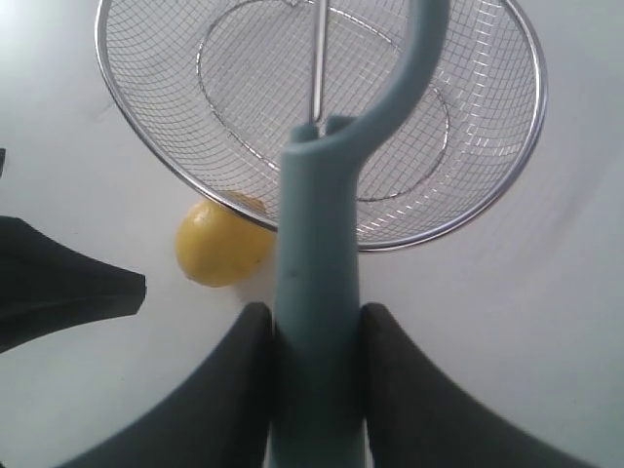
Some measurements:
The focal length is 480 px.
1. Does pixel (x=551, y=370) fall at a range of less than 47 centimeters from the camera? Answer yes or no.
Yes
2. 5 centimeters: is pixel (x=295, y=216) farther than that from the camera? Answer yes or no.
Yes
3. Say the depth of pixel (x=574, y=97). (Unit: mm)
321 millimeters
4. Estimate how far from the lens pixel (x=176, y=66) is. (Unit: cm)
39.5 centimeters
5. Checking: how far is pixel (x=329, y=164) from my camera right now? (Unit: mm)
107 millimeters
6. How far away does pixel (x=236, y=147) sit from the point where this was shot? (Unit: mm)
363 millimeters
